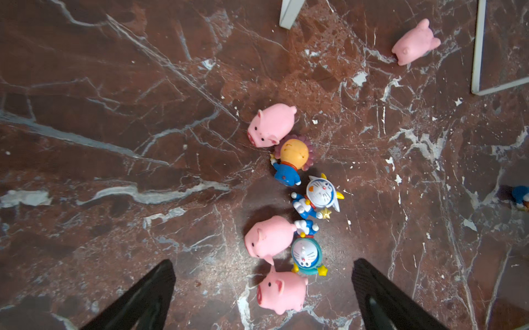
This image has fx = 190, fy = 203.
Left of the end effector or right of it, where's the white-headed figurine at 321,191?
right
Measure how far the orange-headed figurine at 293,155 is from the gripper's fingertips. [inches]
4.0
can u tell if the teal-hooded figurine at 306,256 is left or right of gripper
right
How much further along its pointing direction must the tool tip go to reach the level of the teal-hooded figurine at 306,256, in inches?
2.2
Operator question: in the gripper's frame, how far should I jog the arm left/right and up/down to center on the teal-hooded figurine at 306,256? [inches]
1.6 to the right, 2.4 down
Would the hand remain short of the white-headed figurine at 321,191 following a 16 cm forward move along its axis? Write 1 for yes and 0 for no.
0
